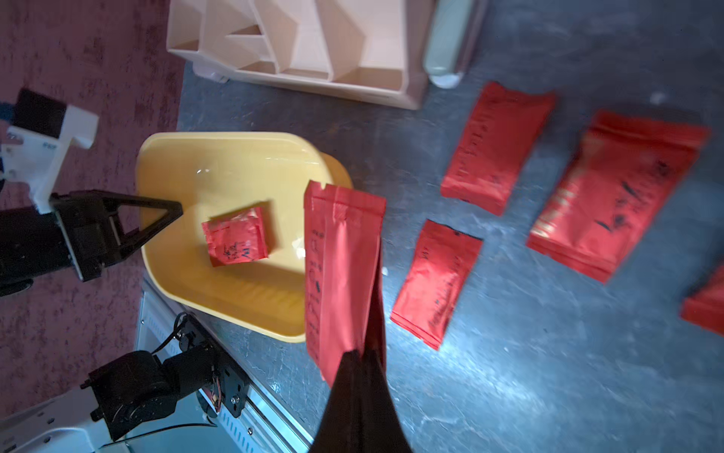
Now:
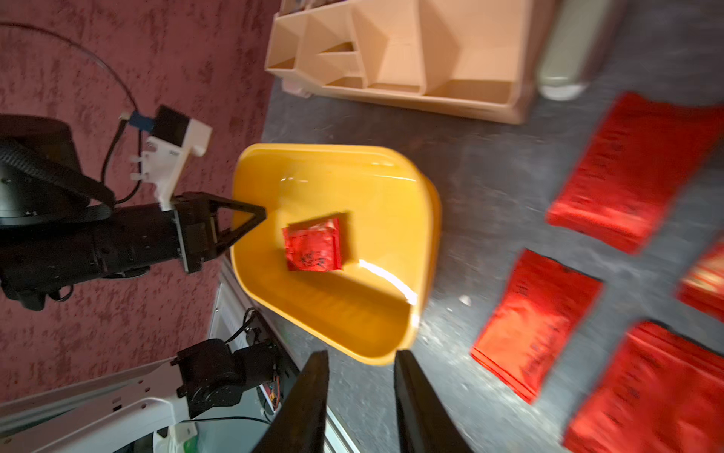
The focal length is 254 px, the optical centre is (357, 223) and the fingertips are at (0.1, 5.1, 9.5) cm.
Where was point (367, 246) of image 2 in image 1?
[290, 232]
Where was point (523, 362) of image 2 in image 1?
[430, 316]
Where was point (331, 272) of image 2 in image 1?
[258, 262]
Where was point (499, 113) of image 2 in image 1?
[397, 100]
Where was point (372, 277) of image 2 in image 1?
[297, 261]
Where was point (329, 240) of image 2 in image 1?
[253, 230]
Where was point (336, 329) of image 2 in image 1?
[269, 317]
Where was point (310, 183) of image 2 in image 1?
[229, 173]
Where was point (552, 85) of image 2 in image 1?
[436, 74]
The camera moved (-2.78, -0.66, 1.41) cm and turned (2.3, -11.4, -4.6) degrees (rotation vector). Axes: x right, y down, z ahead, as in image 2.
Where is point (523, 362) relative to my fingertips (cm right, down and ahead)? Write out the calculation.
Match in image 1: (430, 316)
Lens distortion: small
Without the rotation = (430, 316) rotated by (-2.3, 11.4, 4.6) degrees = (481, 344)
Parallax in x = 481 - 523 = -42 px
Pixels from centre = 481 - 357 = 124 px
Depth = (focal length * move right - pixels from centre * move ahead) / parallax = (254 * (-2.78) - 124 * 1.41) / (-42) = (-706.12 - 174.84) / (-42) = -880.96 / (-42) = 21.0 cm
Right of the camera: about 13.8 cm
Down from the camera: about 10.8 cm
From the fingertips = (right, down, depth) - fingertips = (13.8, 10.8, 21.0) - (0.1, 5.1, 9.5) = (13.7, 5.7, 11.5) cm
Between the fingers? no
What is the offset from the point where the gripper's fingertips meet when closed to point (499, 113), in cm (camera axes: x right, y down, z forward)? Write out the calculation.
Match in image 1: (397, 100)
Lens distortion: small
Without the rotation = (397, 100) rotated by (-2.3, 11.4, 4.6) degrees = (460, 112)
Parallax in x = 460 - 499 = -39 px
Pixels from centre = 460 - 357 = 103 px
Depth = (focal length * move right - pixels from centre * move ahead) / parallax = (254 * (-2.78) - 103 * 1.41) / (-39) = (-706.12 - 145.23) / (-39) = -851.35 / (-39) = 21.8 cm
Right of the camera: about 12.2 cm
Down from the camera: about -8.7 cm
From the fingertips = (right, down, depth) - fingertips = (12.2, -8.7, 21.8) - (0.1, 5.1, 9.5) = (12.1, -13.8, 12.3) cm
Between the fingers? no
